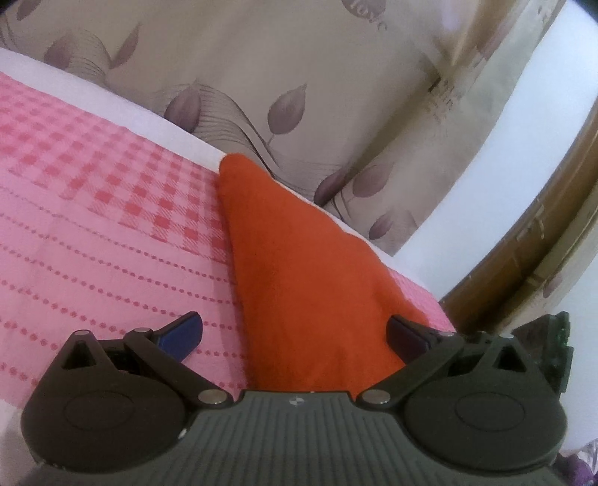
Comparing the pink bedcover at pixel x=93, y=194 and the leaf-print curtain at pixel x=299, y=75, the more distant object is the leaf-print curtain.
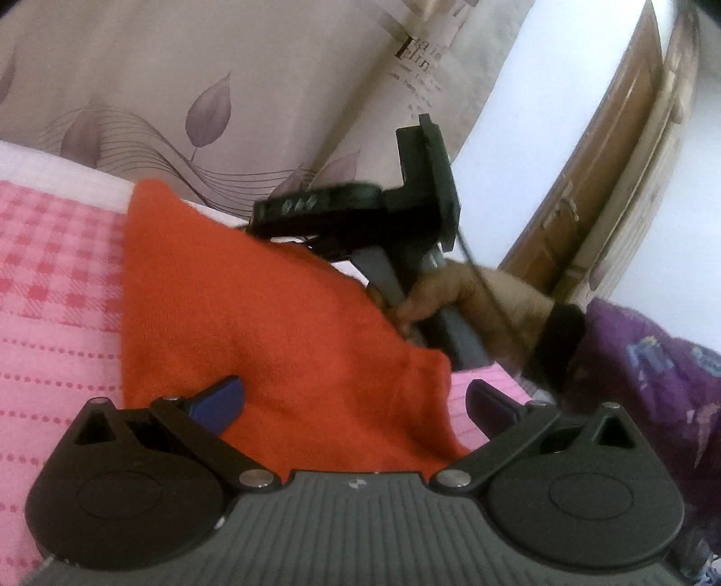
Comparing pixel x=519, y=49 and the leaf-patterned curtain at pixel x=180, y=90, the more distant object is pixel x=519, y=49.
